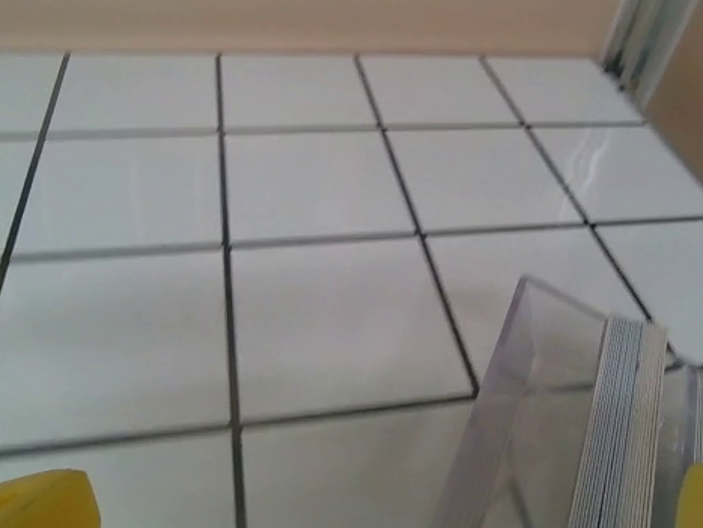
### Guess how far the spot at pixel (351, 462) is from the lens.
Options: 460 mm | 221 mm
221 mm

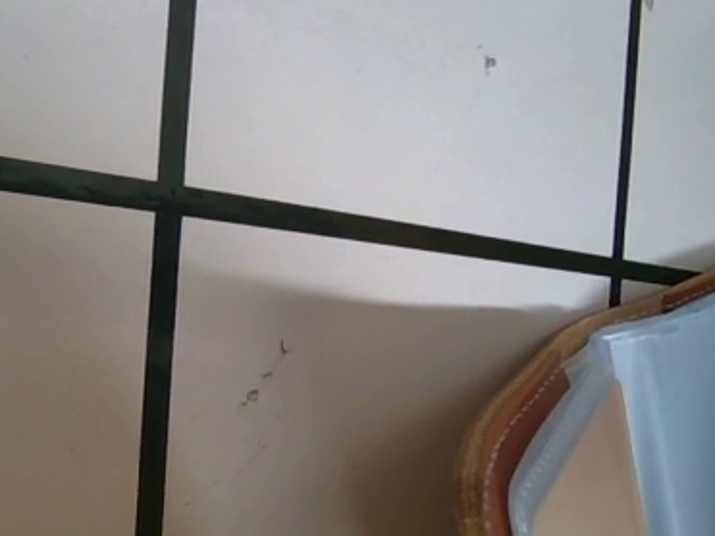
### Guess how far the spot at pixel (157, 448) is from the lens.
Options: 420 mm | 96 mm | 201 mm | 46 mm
96 mm

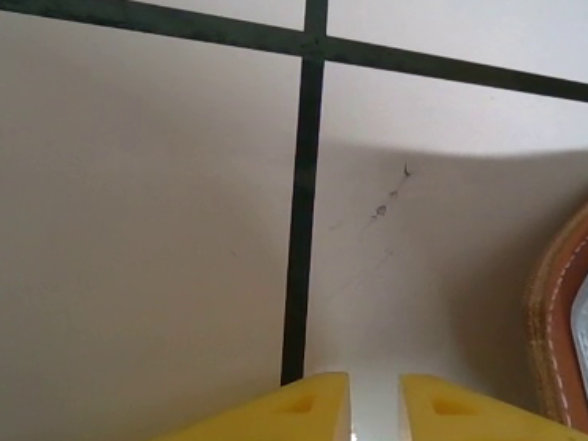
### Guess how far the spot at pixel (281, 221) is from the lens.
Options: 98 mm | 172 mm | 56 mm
98 mm

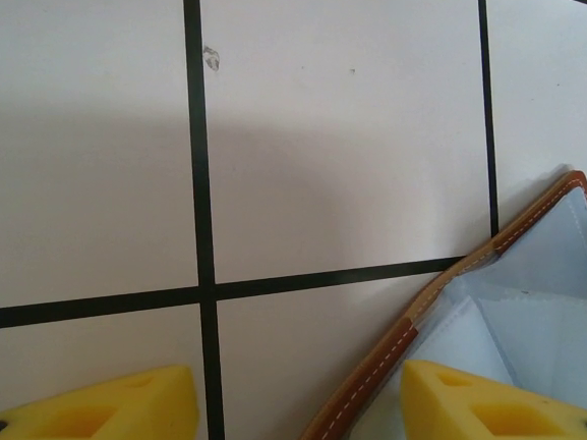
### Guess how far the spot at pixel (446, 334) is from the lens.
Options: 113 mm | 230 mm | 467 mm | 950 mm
113 mm

